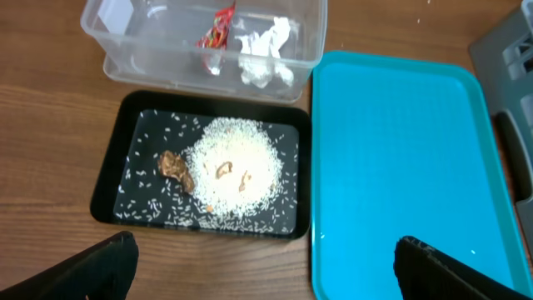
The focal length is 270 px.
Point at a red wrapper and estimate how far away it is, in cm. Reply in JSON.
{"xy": [213, 41], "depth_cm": 41.5}
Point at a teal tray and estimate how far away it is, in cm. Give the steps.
Position in the image: (408, 179)
Endpoints: (311, 176), (503, 176)
Apparent span = 503 − 311 = 192 px
True span ≈ 30.1 cm
Depth = focal length × true span ÷ apparent span = 270 × 30.1 ÷ 192 = 42.3 cm
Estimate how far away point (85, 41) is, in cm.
44.8
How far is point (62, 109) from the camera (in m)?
0.402
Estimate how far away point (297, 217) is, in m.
0.375
